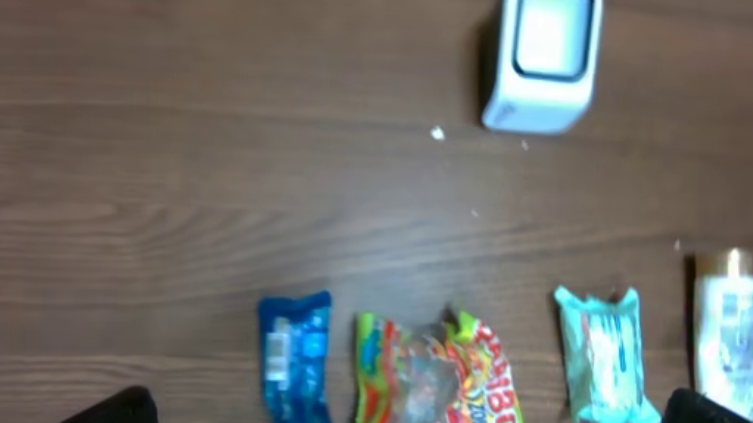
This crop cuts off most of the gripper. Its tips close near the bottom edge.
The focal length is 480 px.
<question>From the tips of the fingers, how far is it to the white barcode scanner? Give it in cm. Round it. Tell me briefly.</question>
<answer>It measures 39 cm.</answer>
